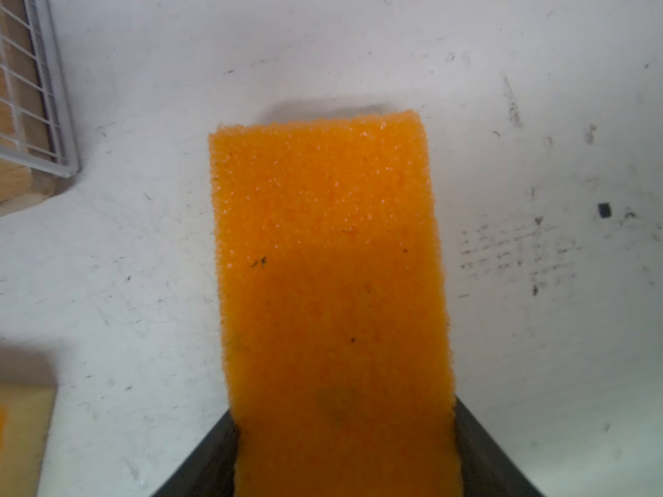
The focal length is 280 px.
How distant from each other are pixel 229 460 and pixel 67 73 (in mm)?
154

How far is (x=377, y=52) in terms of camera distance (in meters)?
0.115

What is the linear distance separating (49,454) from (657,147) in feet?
0.861

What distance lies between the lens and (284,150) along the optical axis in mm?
90

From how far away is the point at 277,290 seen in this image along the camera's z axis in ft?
0.281

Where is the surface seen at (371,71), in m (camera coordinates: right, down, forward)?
(0.017, -0.069, 0.115)

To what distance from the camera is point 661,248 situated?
4.04 inches

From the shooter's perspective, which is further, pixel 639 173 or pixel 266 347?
pixel 639 173

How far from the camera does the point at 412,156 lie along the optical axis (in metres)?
0.090

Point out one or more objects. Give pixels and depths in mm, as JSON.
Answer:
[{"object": "tabletop", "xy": [554, 129], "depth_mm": 109}, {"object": "orange sponge", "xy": [329, 258], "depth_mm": 86}]

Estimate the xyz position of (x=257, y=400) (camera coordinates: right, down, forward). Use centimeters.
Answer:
(-2.1, 4.1, 8.2)

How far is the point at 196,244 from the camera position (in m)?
0.114

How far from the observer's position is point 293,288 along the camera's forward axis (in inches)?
3.37

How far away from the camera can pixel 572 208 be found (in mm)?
106

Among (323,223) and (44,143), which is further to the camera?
(44,143)

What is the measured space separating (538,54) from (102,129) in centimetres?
18.4

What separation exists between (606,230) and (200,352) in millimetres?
165
